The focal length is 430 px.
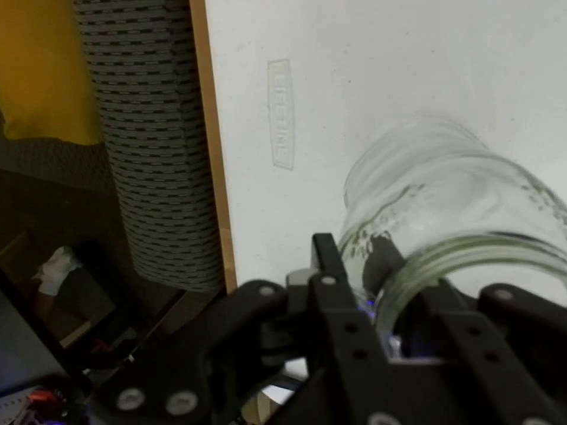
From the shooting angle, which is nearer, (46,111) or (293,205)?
(293,205)

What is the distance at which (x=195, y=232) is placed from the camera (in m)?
0.486

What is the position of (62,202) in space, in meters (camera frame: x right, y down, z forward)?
(-0.800, -0.035, 1.560)

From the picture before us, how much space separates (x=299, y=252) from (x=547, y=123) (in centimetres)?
19.0

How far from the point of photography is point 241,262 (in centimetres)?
38.0

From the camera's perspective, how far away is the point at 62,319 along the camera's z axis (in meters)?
1.828

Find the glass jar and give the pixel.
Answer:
(468,189)

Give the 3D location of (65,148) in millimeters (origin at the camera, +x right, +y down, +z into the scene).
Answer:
(-395, -116, 781)

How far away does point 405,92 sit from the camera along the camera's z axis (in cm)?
26.4

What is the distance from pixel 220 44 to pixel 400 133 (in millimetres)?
139

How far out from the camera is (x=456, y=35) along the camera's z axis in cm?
24.0

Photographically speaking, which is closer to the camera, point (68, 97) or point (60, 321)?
point (68, 97)

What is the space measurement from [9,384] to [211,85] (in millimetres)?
528

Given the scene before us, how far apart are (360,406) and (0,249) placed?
2174 millimetres

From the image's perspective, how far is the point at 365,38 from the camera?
26.0 cm

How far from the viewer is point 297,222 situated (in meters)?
0.337

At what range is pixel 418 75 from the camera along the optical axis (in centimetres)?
25.7

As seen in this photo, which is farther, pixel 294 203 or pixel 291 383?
pixel 291 383
